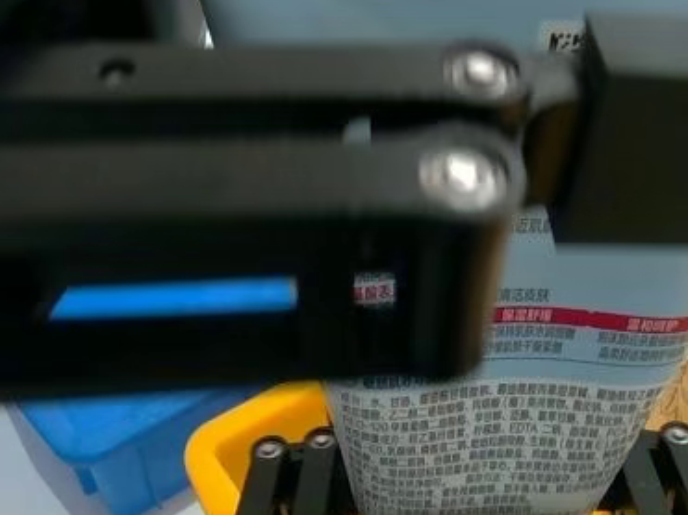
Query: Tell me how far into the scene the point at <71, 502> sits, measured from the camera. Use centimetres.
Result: 32.7 cm
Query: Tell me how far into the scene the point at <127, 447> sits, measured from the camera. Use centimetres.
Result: 27.3 cm
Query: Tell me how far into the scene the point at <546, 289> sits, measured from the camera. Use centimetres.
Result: 9.4 cm
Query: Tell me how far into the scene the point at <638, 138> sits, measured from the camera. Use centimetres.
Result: 7.3 cm
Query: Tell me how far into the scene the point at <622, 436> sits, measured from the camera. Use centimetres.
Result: 11.9 cm
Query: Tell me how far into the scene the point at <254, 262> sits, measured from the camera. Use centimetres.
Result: 7.0 cm
